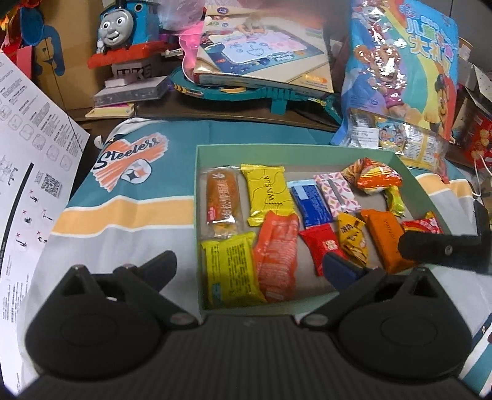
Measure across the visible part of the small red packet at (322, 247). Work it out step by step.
True size ≈ 3.9 cm
Edges: (310, 254), (338, 241)
Size in pixels = √((338 - 310)² + (254 - 241)²) = 31 px
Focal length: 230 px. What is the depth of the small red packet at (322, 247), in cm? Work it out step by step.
Distance from the camera = focal length × true size / size in pixels = 230 × 3.9 / 31 = 28.9 cm
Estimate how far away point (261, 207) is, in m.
0.30
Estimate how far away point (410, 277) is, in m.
0.08
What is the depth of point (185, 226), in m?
0.29
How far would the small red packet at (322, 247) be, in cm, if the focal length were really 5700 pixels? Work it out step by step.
Distance from the camera = focal length × true size / size in pixels = 5700 × 3.9 / 31 = 717.1 cm
